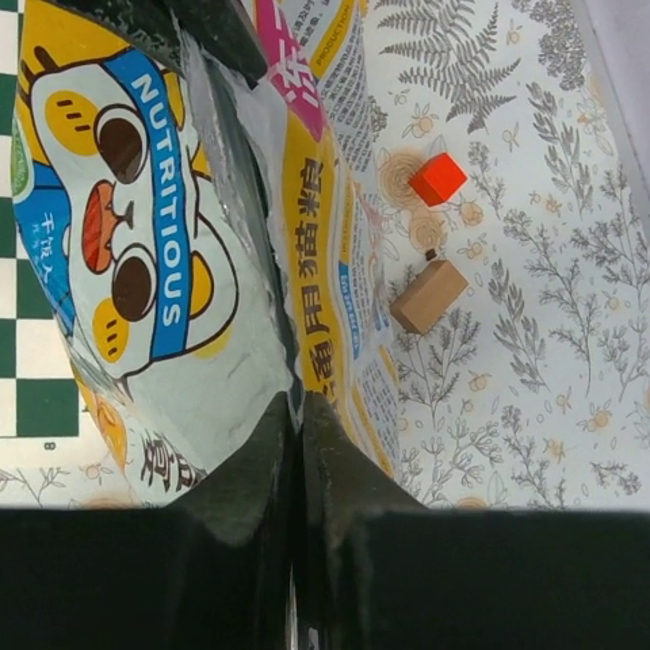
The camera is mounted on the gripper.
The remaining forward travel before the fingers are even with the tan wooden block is 0.203 metres.
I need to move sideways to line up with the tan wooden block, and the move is 0.094 metres to the right.
